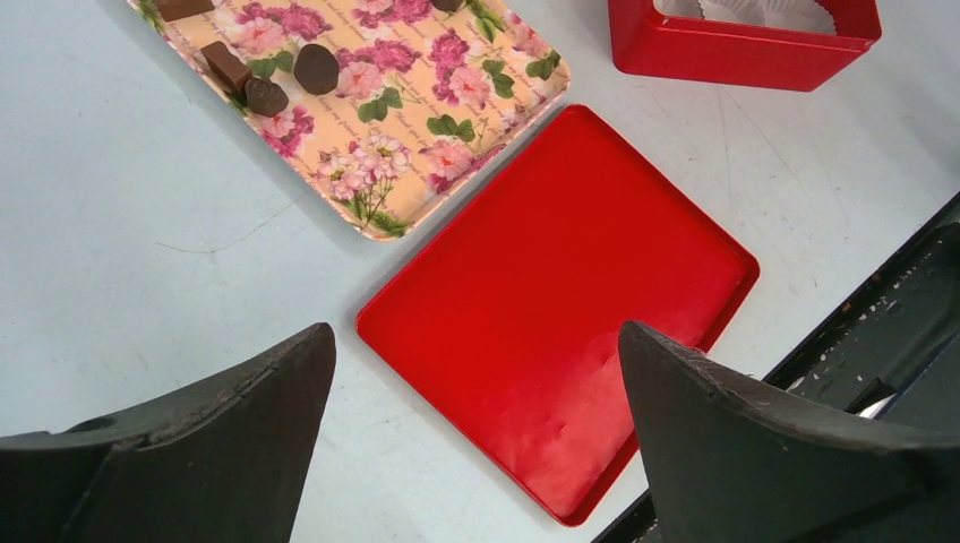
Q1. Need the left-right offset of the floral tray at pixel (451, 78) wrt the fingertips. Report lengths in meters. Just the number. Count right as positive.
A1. -0.021

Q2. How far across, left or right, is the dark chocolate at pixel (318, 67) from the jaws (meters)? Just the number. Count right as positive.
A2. -0.113

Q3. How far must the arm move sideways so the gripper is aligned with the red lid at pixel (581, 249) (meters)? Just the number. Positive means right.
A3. 0.077

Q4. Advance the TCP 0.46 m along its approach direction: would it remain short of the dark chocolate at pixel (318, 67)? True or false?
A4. False.

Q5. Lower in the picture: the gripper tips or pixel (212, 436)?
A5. Pixel (212, 436).

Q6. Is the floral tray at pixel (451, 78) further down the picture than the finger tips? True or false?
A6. False.

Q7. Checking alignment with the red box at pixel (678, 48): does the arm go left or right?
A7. right

